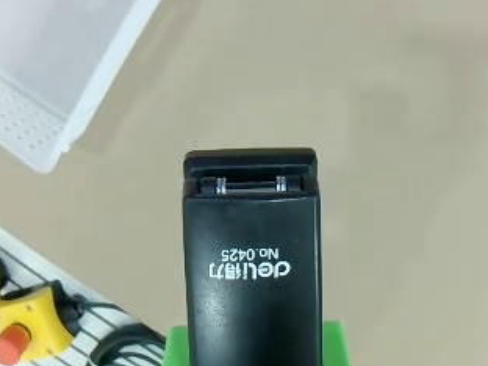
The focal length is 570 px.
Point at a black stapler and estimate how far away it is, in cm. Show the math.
Pixel: (249, 313)
Endpoints: (190, 348), (323, 345)
Span in the image = √((323 − 190)² + (348 − 345)²) = 133 px
Real span ≈ 2.6 cm
Distance from the camera = focal length × real span ÷ span in the image = 570 × 2.6 ÷ 133 = 11.1 cm
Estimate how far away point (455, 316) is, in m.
0.453
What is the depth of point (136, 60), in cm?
41.8
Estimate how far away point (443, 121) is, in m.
0.406
